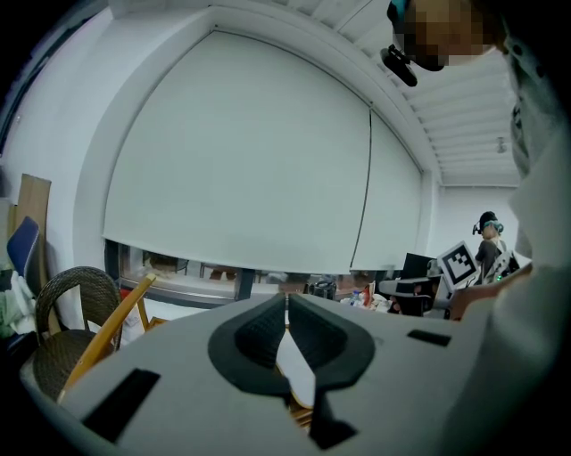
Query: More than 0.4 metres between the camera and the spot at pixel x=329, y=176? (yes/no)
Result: Yes
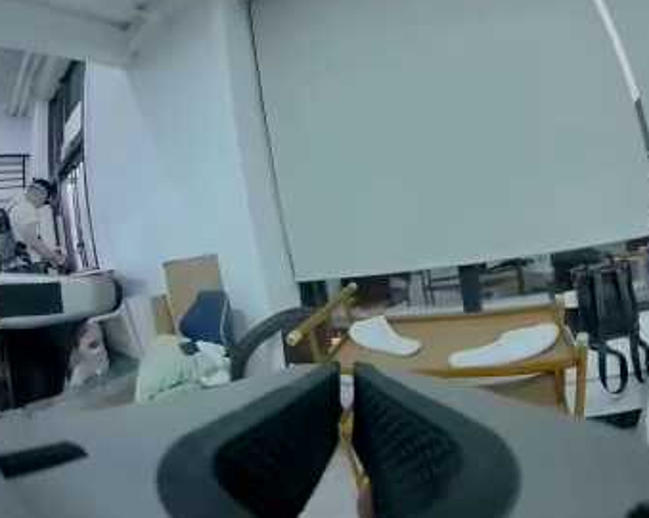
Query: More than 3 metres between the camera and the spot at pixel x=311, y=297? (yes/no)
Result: No
